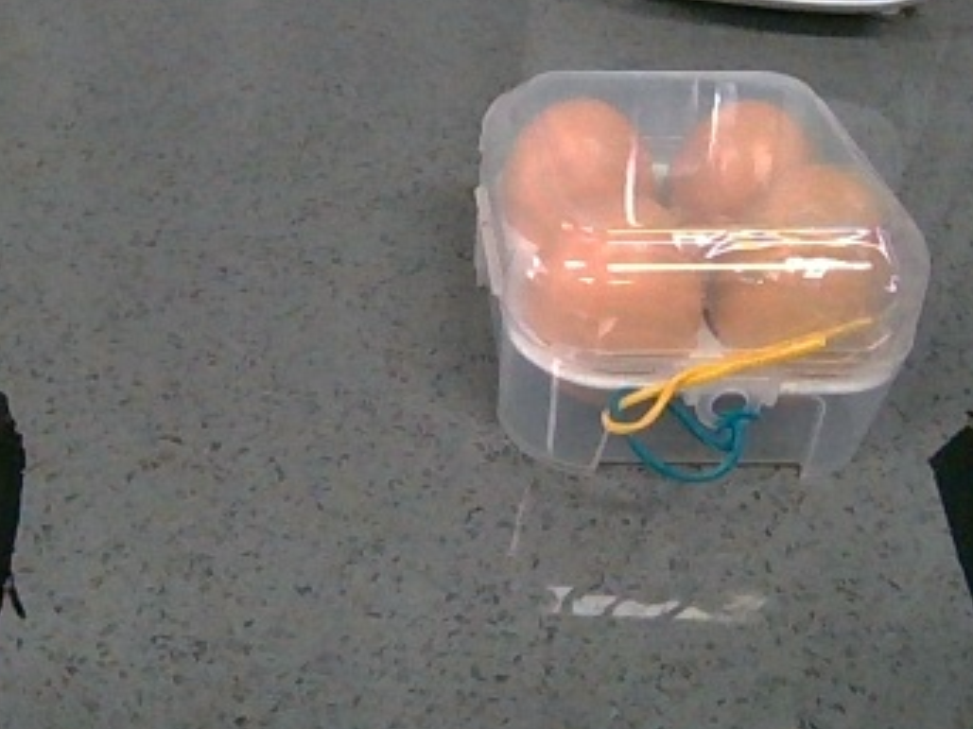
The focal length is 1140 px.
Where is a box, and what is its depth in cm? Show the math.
Location: (693, 239)
Edge pixels: (480, 275), (926, 275)
Span in the image = 926 − 480 = 446 px
Actual span ≈ 10.5 cm
Distance = focal length × actual span ÷ span in the image = 1140 × 10.5 ÷ 446 = 26.8 cm
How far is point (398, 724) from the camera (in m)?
0.222
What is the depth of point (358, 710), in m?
0.223
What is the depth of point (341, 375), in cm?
30.7
